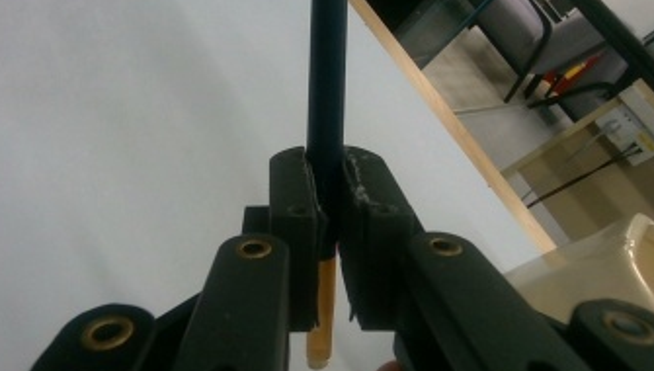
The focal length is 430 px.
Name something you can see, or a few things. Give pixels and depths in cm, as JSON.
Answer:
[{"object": "dark pen", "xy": [327, 59], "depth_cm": 9.9}]

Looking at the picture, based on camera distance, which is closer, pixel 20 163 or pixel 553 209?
pixel 20 163

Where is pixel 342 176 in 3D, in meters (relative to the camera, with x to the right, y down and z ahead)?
(0.004, -0.002, 0.104)

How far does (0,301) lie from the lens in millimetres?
127

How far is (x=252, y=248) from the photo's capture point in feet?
0.249

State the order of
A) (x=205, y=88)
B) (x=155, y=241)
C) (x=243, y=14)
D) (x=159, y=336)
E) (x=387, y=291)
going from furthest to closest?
(x=243, y=14), (x=205, y=88), (x=155, y=241), (x=387, y=291), (x=159, y=336)

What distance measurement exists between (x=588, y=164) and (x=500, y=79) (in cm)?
227.2

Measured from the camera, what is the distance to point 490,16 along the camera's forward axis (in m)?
3.027

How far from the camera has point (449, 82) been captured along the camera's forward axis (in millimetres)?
2691

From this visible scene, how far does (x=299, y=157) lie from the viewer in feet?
0.352

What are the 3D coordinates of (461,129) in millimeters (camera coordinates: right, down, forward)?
(151, -63, 497)

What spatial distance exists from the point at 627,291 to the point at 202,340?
5.94 inches

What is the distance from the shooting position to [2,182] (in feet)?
0.481

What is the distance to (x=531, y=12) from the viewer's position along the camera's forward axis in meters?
3.006

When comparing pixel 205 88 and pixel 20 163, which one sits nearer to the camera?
pixel 20 163

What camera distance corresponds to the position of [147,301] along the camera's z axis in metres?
0.155

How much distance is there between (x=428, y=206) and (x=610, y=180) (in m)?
1.313

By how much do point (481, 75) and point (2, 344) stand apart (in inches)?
134.34
